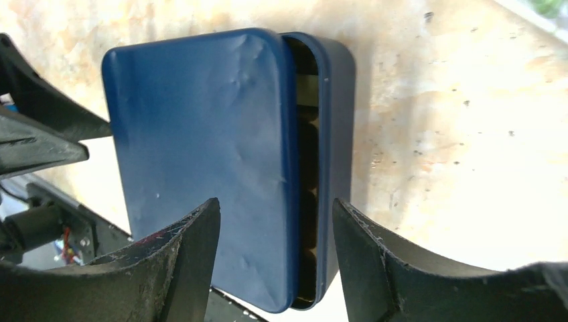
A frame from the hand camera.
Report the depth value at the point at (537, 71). Roughly 6.1 inches.
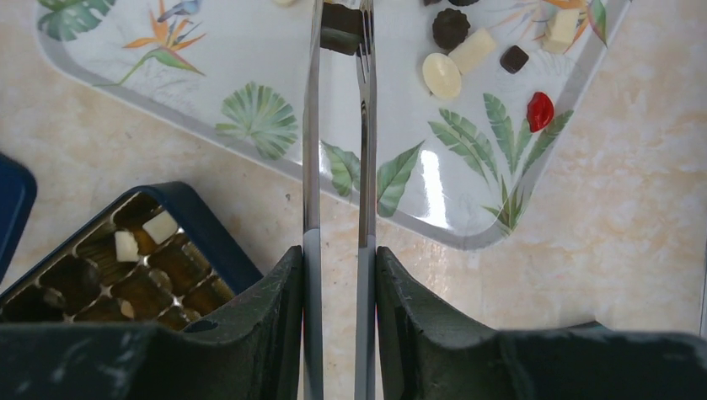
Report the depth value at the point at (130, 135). Roughly 13.1 inches.
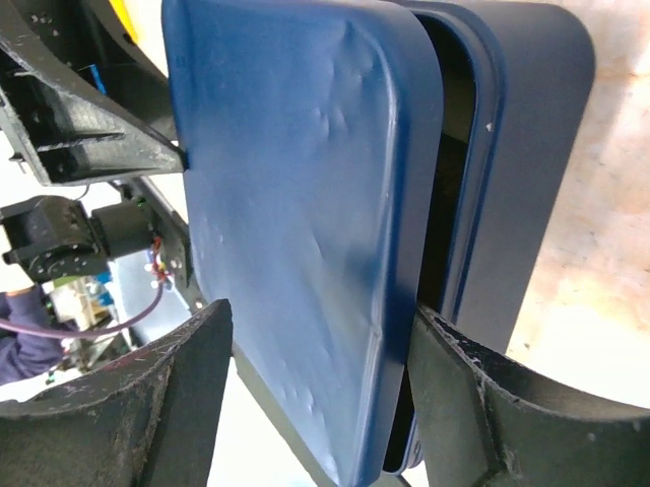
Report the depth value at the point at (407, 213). Roughly 4.5 inches.
